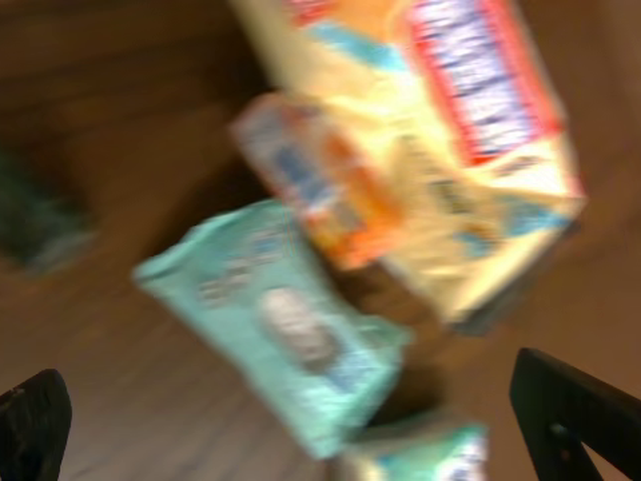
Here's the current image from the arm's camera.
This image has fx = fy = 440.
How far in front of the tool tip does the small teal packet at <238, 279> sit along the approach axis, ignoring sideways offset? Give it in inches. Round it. 4 in
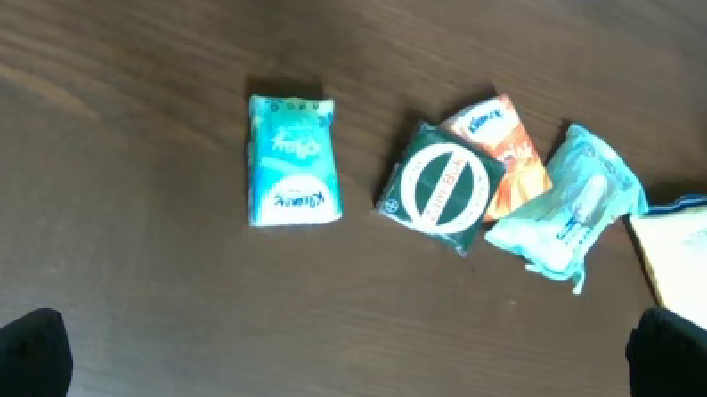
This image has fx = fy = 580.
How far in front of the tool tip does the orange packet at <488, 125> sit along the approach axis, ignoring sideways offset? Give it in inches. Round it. 11 in
